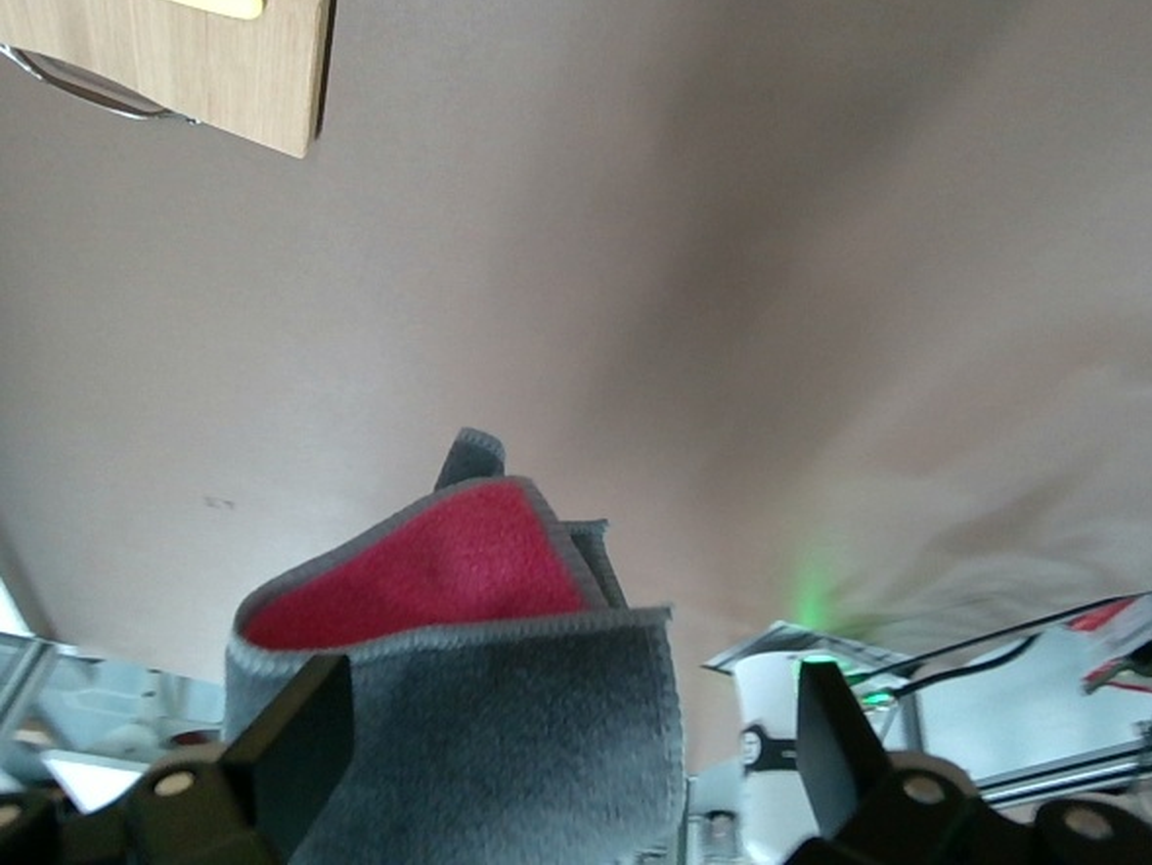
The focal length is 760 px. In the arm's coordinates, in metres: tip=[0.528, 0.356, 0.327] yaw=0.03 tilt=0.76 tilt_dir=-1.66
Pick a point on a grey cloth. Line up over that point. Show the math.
Grey cloth: at (519, 742)
Spot straight below the gripper: (672, 17)
Offset right in the image ≈ -0.015 m
Offset up in the image ≈ -0.018 m
Image right, in the arm's axes = (cos(yaw), sin(yaw)) = (cos(0.03), sin(0.03)) = (1.000, 0.030)
Image up, in the arm's axes = (-sin(yaw), cos(yaw)) = (-0.030, 1.000)
Move = offset right × image right + offset up × image up = -0.015 × (1.000, 0.030) + (-0.018) × (-0.030, 1.000) = (-0.014, -0.018) m
New position = tip + move = (0.528, 0.356) + (-0.014, -0.018) = (0.514, 0.338) m
Length of the move = √((-0.014)² + (-0.018)²) = 0.023 m
Lined up to begin with (within 0.02 m)? 0.023 ≥ 0.02, so no
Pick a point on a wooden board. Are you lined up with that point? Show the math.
Wooden board: at (245, 77)
Spot straight below the gripper: (672, 17)
Offset right in the image ≈ -0.230 m
Offset up in the image ≈ -0.034 m
Image right, in the arm's axes = (cos(yaw), sin(yaw)) = (cos(0.03), sin(0.03)) = (1.000, 0.030)
Image up, in the arm's axes = (-sin(yaw), cos(yaw)) = (-0.030, 1.000)
Move = offset right × image right + offset up × image up = -0.230 × (1.000, 0.030) + (-0.034) × (-0.030, 1.000) = (-0.229, -0.041) m
New position = tip + move = (0.528, 0.356) + (-0.229, -0.041) = (0.299, 0.315) m
Length of the move = √((-0.229)² + (-0.041)²) = 0.233 m
Lined up (within 0.02 m)? 0.233 ≥ 0.02, so no
